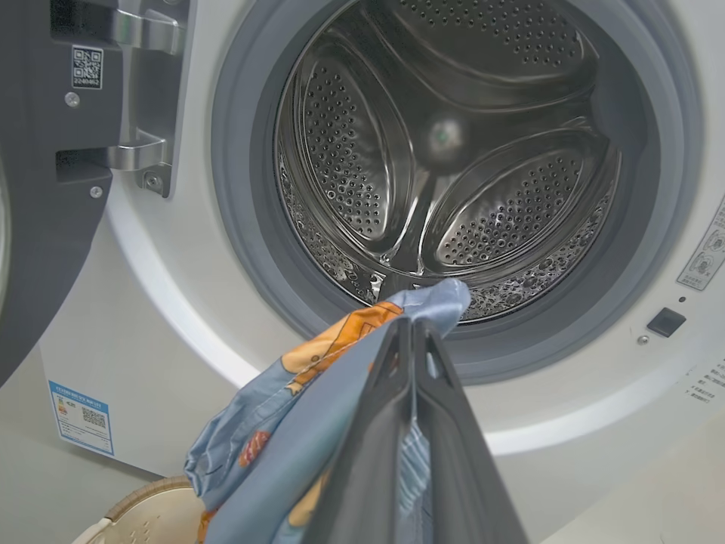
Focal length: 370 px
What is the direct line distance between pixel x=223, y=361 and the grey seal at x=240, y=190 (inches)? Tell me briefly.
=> Between pixel x=223, y=361 and the grey seal at x=240, y=190, the distance is 5.9 inches.
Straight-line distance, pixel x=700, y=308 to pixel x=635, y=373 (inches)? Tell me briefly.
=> The Euclidean distance from pixel x=700, y=308 to pixel x=635, y=373 measures 2.7 inches.
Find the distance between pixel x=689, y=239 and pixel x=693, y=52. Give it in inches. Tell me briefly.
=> Between pixel x=689, y=239 and pixel x=693, y=52, the distance is 4.7 inches.
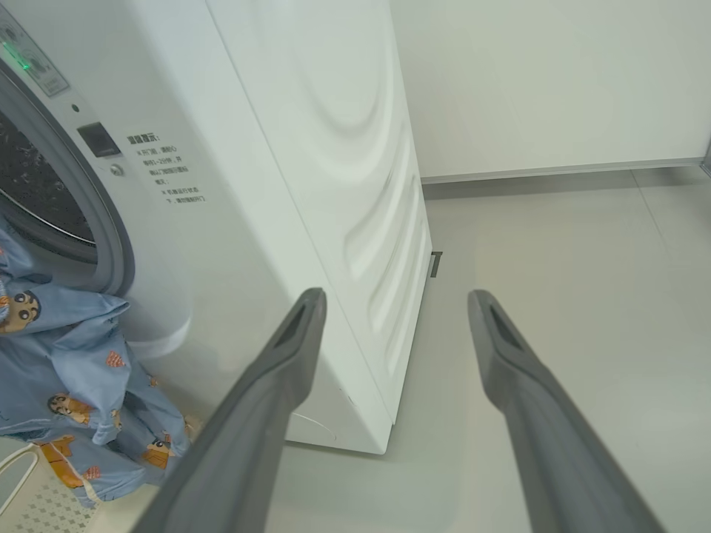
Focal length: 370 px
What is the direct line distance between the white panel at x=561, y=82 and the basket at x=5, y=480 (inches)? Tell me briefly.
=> Between the white panel at x=561, y=82 and the basket at x=5, y=480, the distance is 41.6 inches.
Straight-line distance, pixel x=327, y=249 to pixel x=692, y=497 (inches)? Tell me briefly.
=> The Euclidean distance from pixel x=327, y=249 to pixel x=692, y=497 measures 18.8 inches.
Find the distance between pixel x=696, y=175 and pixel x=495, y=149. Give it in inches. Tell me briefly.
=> Between pixel x=696, y=175 and pixel x=495, y=149, the distance is 18.5 inches.
